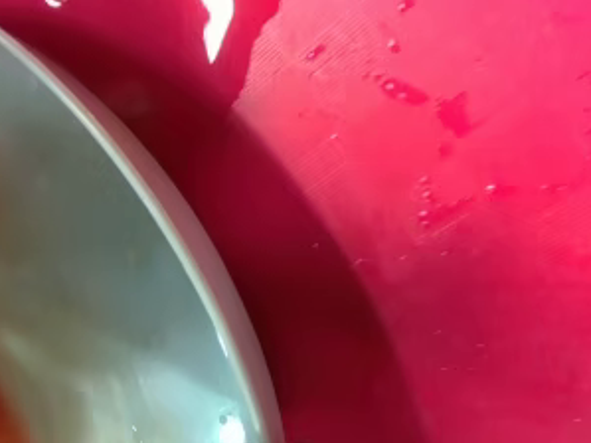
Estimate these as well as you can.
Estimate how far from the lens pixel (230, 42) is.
0.10 m
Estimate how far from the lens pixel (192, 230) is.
0.10 m
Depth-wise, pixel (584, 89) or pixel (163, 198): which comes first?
pixel (584, 89)
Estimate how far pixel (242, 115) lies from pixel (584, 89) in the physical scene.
0.05 m
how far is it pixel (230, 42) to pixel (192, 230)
0.03 m
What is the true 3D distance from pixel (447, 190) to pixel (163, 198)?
0.04 m
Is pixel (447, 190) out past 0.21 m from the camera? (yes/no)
no
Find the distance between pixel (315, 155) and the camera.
0.10 m
